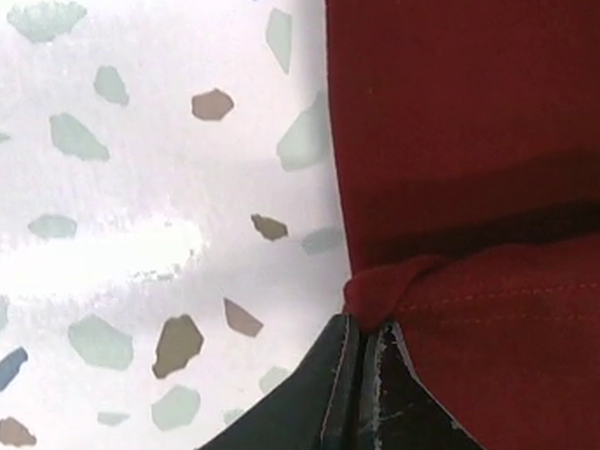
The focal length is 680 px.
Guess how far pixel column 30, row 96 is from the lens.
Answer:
roughly 0.175 m
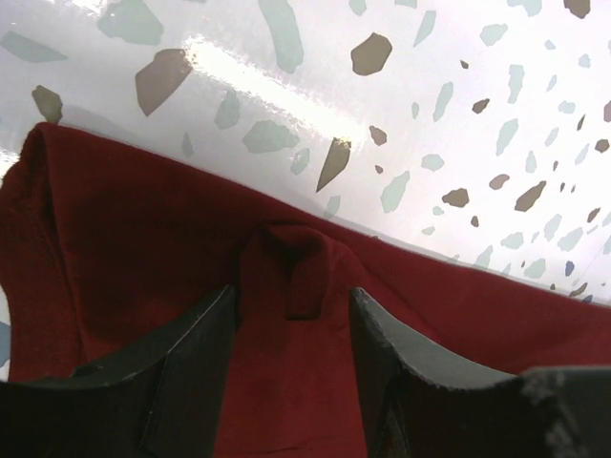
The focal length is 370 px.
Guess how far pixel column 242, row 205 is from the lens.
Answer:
roughly 0.149 m
